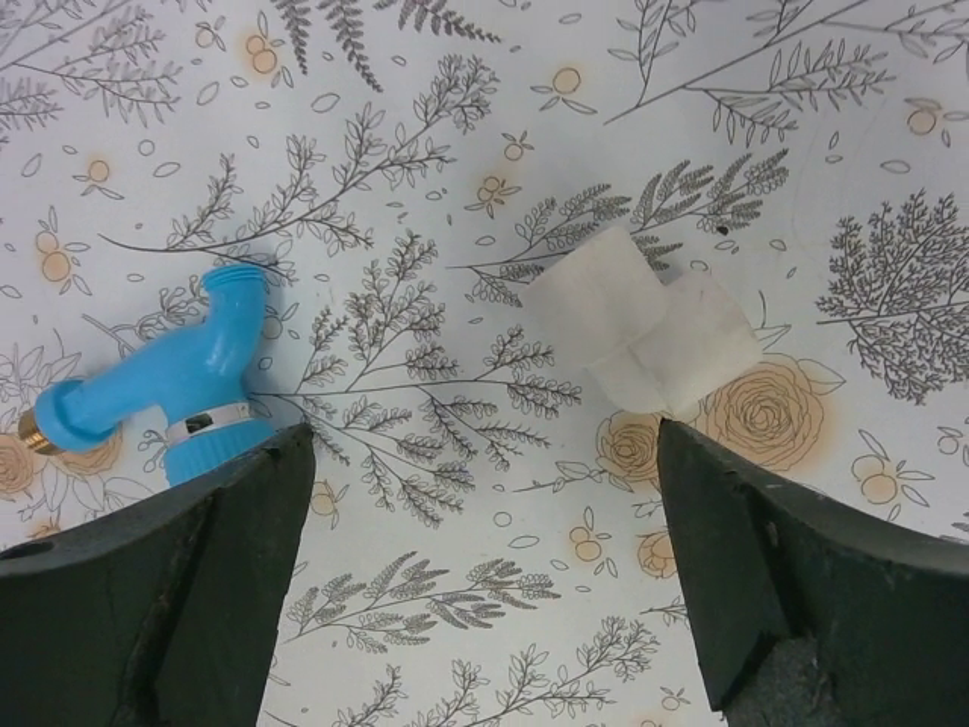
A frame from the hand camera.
Would a hand coming straight in from the right edge of the frame pass the blue faucet at 180,393's horizontal position before reaching the white plastic fitting at 645,326's?
Answer: no
If the blue faucet at 180,393 got shoved toward the white plastic fitting at 645,326, would it move to the right from the camera's view?
Answer: yes
